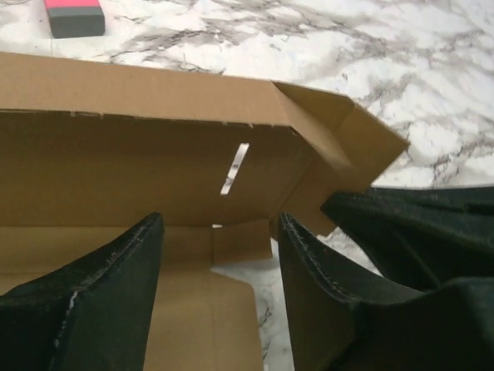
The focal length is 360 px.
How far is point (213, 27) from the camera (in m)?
0.360
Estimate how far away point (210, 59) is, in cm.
33.5
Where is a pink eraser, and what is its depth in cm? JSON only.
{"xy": [76, 13], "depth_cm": 28.9}
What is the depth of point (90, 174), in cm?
16.5
